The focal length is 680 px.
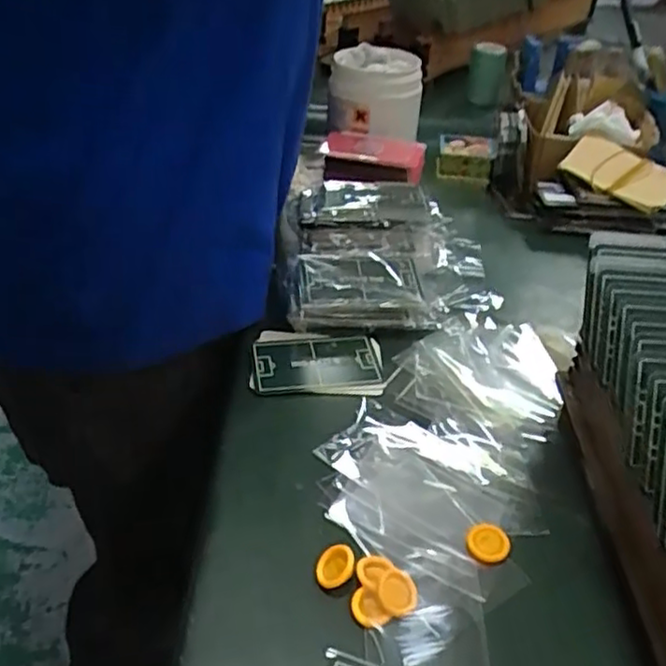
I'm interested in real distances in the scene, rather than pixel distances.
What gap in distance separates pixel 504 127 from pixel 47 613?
102.4 centimetres

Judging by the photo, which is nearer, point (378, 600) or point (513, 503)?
point (378, 600)

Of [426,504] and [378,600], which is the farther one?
[426,504]

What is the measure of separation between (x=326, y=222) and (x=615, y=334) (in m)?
0.26

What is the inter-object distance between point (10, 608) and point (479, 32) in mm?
1141

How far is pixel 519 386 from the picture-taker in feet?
1.48

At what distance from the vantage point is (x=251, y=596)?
1.033 feet

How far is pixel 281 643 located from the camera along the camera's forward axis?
29.9cm

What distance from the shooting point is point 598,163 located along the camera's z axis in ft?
2.06

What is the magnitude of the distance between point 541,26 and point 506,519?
38.12 inches

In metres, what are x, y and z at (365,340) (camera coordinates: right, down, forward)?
(0.023, 0.006, 0.477)

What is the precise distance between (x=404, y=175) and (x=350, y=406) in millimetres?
270

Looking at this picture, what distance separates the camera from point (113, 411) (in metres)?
0.47

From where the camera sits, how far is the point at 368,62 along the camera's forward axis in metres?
0.70

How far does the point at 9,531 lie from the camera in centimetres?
123.3

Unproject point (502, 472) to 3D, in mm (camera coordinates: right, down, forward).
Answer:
(96, 79, 384)

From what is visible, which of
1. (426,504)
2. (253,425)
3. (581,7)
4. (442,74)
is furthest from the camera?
(581,7)

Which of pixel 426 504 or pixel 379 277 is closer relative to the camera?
pixel 426 504

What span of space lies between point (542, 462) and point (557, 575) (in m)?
0.08

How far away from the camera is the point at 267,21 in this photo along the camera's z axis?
396 millimetres

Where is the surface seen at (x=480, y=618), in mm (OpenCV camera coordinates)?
(68, 132, 314)

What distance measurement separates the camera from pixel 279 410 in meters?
0.42

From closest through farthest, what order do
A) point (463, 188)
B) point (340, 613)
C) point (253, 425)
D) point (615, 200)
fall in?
point (340, 613) → point (253, 425) → point (615, 200) → point (463, 188)
